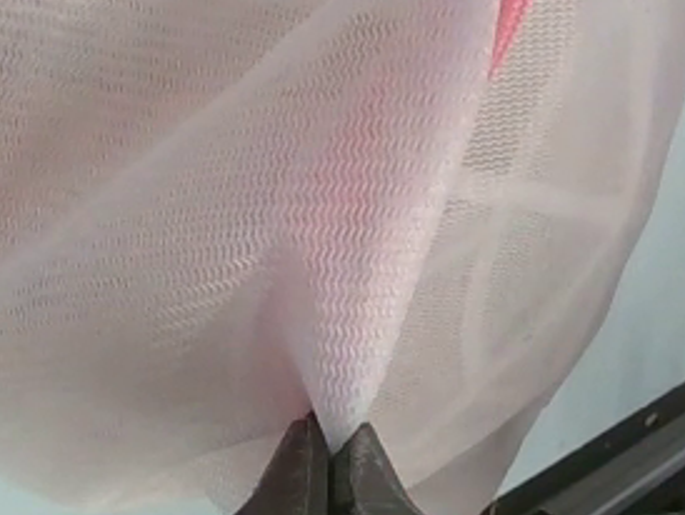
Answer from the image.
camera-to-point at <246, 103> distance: 14 centimeters
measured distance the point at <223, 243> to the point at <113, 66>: 3 centimeters
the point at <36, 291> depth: 14 centimeters
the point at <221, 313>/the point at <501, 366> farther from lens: the point at <501, 366>
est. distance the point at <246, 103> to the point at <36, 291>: 4 centimeters
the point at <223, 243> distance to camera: 14 centimeters
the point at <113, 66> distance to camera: 15 centimeters
